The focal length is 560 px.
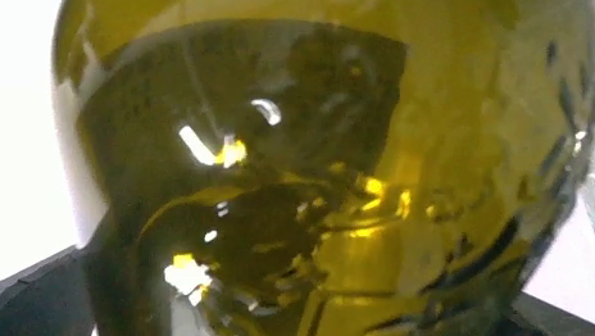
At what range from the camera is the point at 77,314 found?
0.127 meters

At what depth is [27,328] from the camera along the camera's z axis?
0.103 meters

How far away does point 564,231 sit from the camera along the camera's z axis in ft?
1.840

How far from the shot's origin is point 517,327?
9.4cm

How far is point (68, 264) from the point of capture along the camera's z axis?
125 mm

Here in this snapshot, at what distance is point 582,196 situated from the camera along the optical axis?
562 millimetres

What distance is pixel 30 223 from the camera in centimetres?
51.9

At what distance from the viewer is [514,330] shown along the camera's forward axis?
0.095 m

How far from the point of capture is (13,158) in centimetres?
52.2
